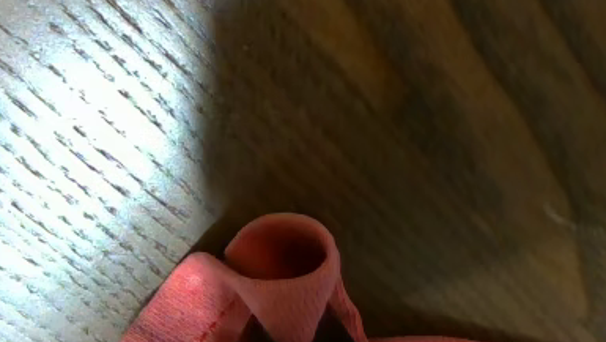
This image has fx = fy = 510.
If you measured straight from the surface at (x=216, y=30) to the surface at (x=77, y=109) with a ruler, what would you get? In centimeters, please. Digits only. -> 2.7
the depth at the surface at (x=550, y=221)? In centimeters, please. Digits only. -> 9.3
Based on this photo, what's the distance between the surface at (x=550, y=221) and the surface at (x=44, y=137)? In centimeters, please. Digits only. -> 9.0
